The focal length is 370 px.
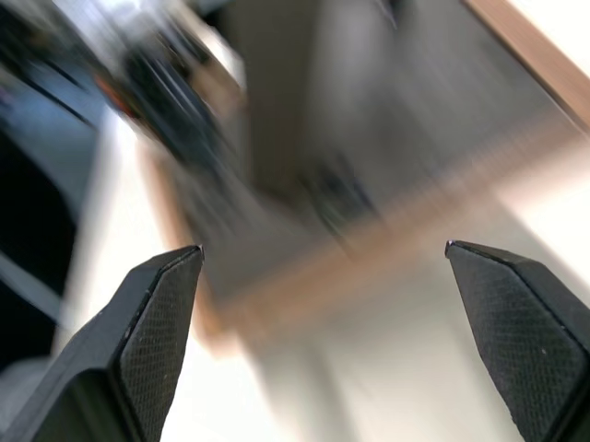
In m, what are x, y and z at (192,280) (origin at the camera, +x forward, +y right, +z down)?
(0.095, -0.026, 0.016)

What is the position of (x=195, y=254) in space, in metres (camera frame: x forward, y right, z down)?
(0.099, -0.026, 0.009)

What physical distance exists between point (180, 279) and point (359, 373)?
0.126m

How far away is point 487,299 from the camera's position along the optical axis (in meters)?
0.084

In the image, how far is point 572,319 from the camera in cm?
6.2

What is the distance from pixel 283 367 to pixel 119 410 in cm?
13.6

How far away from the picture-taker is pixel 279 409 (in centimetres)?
17.6

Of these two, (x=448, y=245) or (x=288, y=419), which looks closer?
(x=448, y=245)

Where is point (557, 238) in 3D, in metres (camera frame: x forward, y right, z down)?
(0.180, 0.134, 0.009)

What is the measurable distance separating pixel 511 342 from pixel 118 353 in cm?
7.5

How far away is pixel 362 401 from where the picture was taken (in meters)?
0.171

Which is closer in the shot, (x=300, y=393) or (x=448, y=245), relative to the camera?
(x=448, y=245)

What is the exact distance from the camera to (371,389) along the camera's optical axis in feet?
0.567

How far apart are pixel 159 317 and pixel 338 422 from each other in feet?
0.436

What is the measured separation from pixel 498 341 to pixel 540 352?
0.043 feet

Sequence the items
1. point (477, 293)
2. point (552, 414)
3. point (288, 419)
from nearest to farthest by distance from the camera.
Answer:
point (552, 414)
point (477, 293)
point (288, 419)

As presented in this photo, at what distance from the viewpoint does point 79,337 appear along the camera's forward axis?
0.061 metres

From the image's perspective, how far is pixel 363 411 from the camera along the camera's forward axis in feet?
0.554

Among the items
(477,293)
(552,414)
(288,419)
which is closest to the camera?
(552,414)

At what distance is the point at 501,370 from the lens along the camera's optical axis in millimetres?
77

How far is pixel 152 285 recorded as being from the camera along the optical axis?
7.1 cm

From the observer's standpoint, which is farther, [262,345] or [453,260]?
[262,345]
